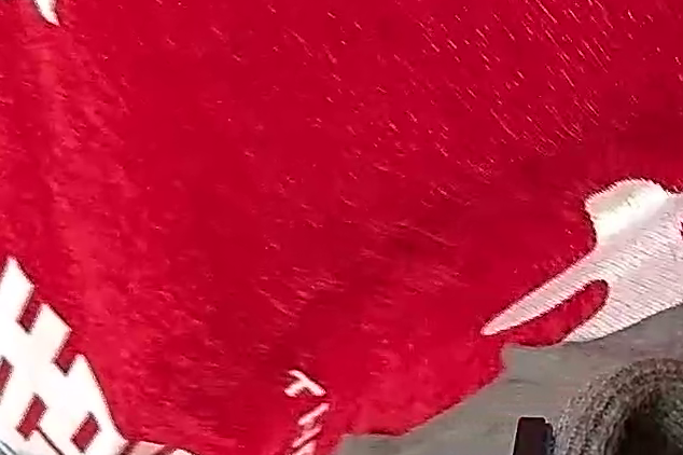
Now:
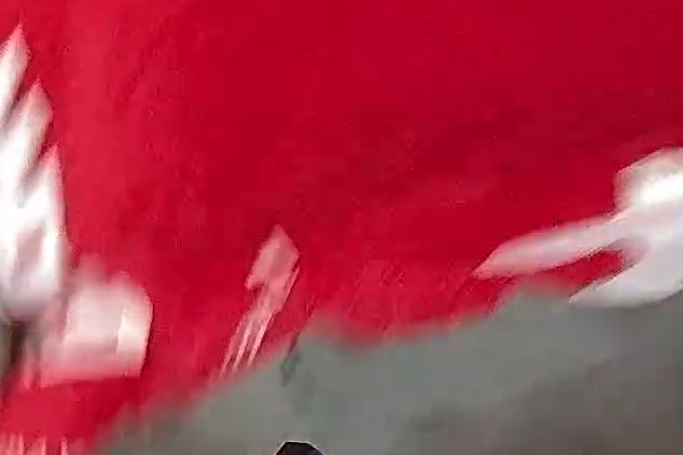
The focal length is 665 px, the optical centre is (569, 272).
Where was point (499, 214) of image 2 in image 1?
[480, 285]
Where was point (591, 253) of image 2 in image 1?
[569, 297]
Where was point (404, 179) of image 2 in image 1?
[385, 276]
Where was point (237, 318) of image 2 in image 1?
[286, 434]
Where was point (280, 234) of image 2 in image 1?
[296, 354]
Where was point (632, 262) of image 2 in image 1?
[608, 294]
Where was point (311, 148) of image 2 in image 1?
[294, 272]
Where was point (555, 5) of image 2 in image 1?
[454, 85]
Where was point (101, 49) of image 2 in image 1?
[87, 232]
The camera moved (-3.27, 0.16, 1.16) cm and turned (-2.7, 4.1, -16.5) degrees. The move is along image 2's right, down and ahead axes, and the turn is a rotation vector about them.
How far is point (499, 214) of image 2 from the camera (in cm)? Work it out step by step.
Same point in image 1: (480, 285)
Lens distortion: small
Without the rotation = (480, 285) rotated by (2.7, -4.1, 16.5) degrees = (436, 221)
Parallax in x = 436 - 499 = -63 px
Pixels from centre = 436 - 569 = -133 px
Depth = (focal length * move right - pixels from centre * move ahead) / parallax = (665 * (-3.27) - (-133) * 1.16) / (-63) = (-2174.55 - (-154.28)) / (-63) = -2020.27 / (-63) = 32.1 cm
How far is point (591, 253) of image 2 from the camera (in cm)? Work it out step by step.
Same point in image 1: (569, 297)
Lens distortion: small
Without the rotation = (569, 297) rotated by (2.7, -4.1, 16.5) degrees = (519, 258)
Parallax in x = 519 - 591 = -72 px
Pixels from centre = 519 - 569 = -50 px
Depth = (focal length * move right - pixels from centre * move ahead) / parallax = (665 * (-3.27) - (-50) * 1.16) / (-72) = (-2174.55 - (-58)) / (-72) = -2116.55 / (-72) = 29.4 cm
